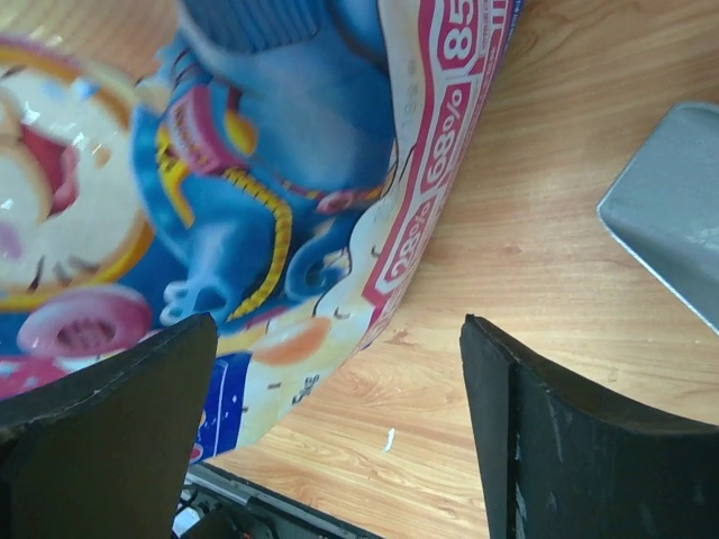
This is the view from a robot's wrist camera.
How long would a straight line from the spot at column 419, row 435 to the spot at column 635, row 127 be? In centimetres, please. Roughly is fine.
25 centimetres

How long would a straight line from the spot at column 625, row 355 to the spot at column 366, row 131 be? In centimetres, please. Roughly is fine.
18 centimetres

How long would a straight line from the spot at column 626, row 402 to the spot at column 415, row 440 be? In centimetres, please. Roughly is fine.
31 centimetres

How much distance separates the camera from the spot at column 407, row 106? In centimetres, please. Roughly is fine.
16 centimetres

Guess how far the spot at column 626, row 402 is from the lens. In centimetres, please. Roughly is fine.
8 centimetres

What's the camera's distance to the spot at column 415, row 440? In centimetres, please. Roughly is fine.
37 centimetres

